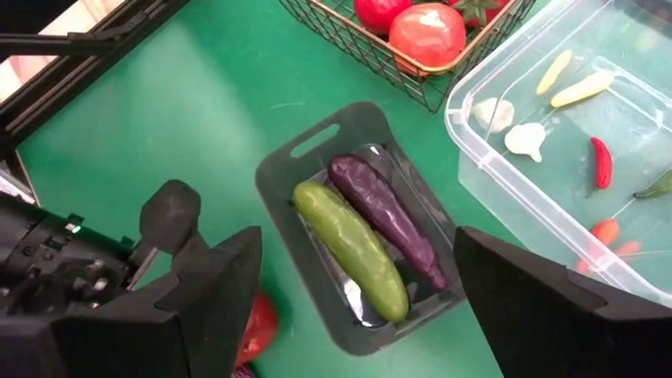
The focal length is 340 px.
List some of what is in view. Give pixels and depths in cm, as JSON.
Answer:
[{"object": "purple eggplant", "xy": [385, 217], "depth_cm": 33.4}, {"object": "green cucumber", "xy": [347, 247], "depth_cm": 32.5}, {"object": "dark tray", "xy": [275, 174], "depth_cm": 34.8}]

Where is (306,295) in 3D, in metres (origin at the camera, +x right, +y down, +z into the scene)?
(-0.031, 0.114, 0.366)

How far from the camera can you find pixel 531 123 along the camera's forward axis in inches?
13.55

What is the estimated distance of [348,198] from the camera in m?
0.35

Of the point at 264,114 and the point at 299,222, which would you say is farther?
the point at 264,114

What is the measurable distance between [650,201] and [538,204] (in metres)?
0.20

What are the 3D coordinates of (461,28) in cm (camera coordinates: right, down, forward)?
(13.3, -16.8, 36.0)

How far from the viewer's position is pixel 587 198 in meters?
0.33

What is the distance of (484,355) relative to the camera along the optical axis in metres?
0.32

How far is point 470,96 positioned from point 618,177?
0.683ft

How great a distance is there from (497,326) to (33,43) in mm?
621

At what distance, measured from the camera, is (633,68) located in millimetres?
355

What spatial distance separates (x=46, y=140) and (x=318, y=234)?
49.4 centimetres

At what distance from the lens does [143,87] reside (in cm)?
51.5

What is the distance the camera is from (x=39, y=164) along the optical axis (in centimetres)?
52.4

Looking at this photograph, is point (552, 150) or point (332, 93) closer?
point (552, 150)

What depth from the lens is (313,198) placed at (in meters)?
0.35

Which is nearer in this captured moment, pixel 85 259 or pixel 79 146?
pixel 85 259
